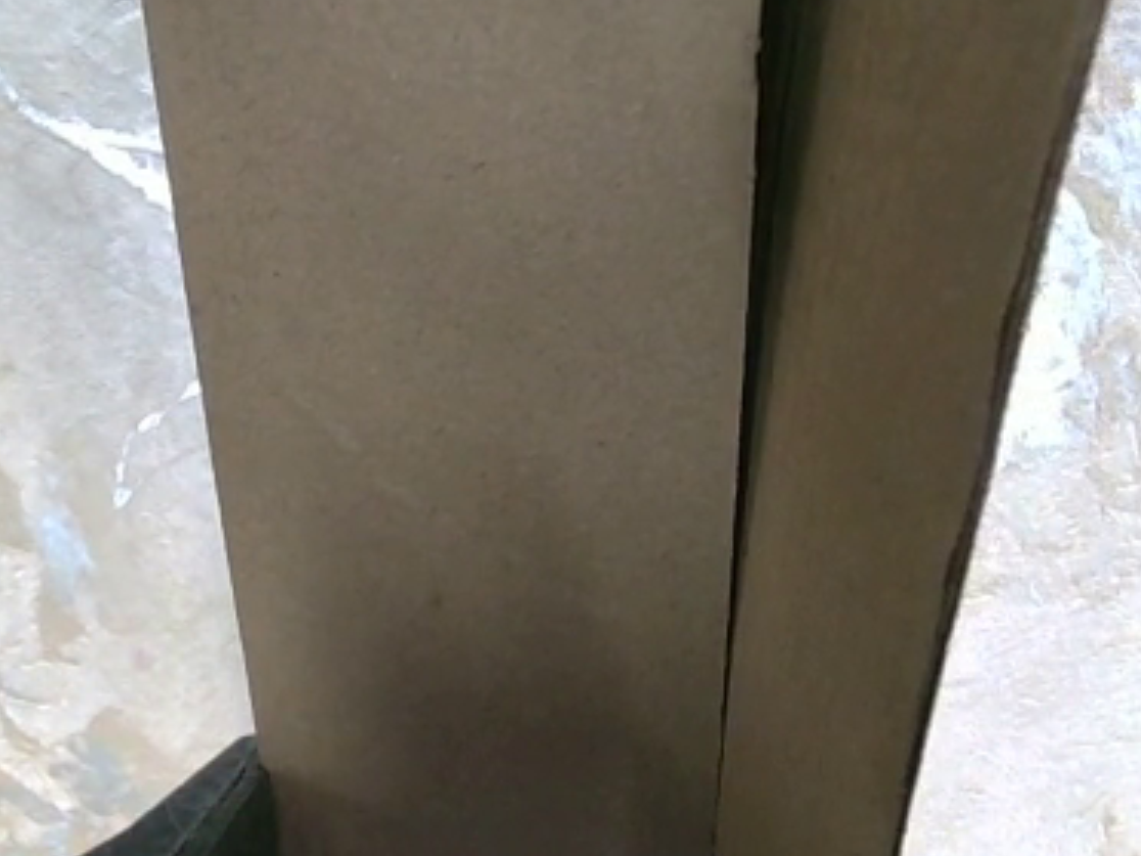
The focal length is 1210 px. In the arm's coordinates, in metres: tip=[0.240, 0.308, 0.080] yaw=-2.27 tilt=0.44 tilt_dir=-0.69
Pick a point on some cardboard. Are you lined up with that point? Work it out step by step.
Cardboard: at (461, 105)
Where the gripper would land: (491, 752)
Offset right in the image ≈ -0.002 m
Offset up in the image ≈ 0.075 m
Image right, in the arm's axes = (cos(yaw), sin(yaw)) = (cos(-2.27), sin(-2.27)) = (-0.644, -0.765)
Image up, in the arm's axes = (-sin(yaw), cos(yaw)) = (0.765, -0.644)
Move = offset right * image right + offset up * image up = -0.002 * (-0.644, -0.765) + 0.075 * (0.765, -0.644) = (0.059, -0.047) m
Target = tip + move = (0.240, 0.308) + (0.059, -0.047) = (0.299, 0.261) m
Length of the move = sqrt(0.059^2 + (-0.047)^2) = 0.075 m
Lined up (within 0.02 m)? 0.075 >= 0.02, so no
